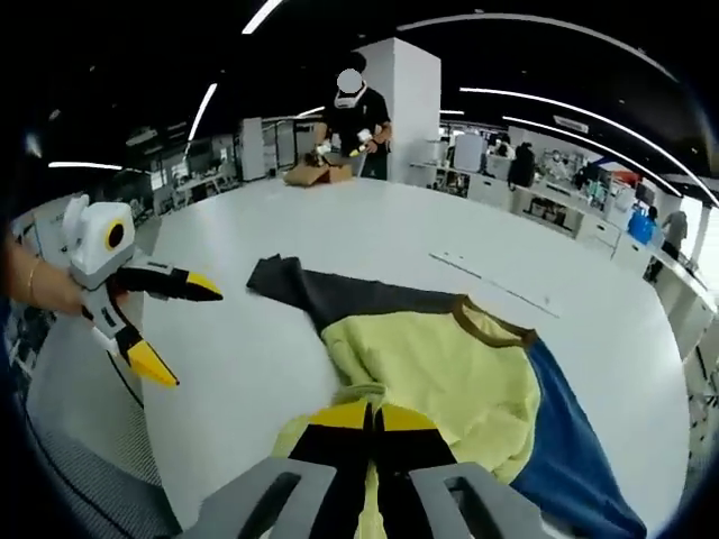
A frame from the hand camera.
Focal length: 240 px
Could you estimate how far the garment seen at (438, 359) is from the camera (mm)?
Close to 258 millimeters.

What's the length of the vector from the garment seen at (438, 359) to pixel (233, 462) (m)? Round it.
~0.25 meters

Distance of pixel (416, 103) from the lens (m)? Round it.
Looks like 2.14 meters.

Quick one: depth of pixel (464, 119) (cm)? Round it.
That's 472 centimeters.

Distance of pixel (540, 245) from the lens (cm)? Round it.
Around 56 centimeters.

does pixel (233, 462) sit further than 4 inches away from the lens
yep

